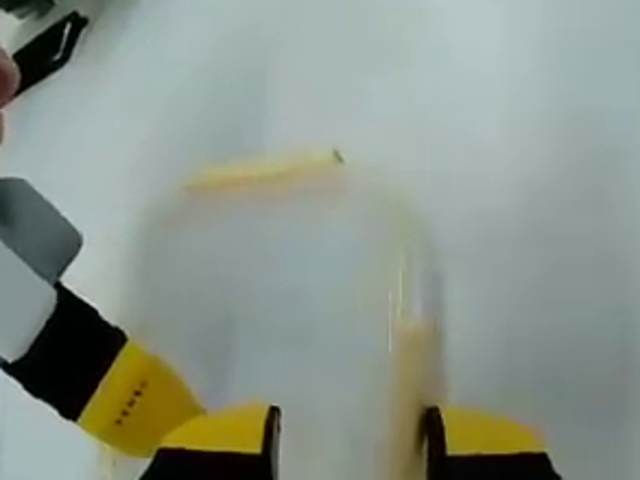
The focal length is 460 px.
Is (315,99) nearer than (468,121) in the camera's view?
No

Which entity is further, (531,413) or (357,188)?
(357,188)

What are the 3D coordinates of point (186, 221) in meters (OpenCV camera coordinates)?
(-0.080, -0.010, 0.268)

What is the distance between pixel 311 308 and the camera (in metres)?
0.218

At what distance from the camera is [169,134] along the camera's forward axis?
0.990ft

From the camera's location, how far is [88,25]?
17.13 inches

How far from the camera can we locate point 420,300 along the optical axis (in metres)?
0.199

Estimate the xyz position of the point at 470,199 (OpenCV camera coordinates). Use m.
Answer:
(0.069, -0.018, 0.204)

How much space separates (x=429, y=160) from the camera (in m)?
0.219

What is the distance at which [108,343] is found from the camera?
9.5 cm

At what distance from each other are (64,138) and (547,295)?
0.393m

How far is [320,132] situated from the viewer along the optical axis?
251 millimetres

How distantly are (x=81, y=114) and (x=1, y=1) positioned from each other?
362mm

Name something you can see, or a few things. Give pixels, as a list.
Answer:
- clear container (298,376)

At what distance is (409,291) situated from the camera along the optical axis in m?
0.202

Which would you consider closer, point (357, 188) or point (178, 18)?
point (357, 188)

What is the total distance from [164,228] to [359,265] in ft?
0.424

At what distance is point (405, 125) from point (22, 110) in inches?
17.40
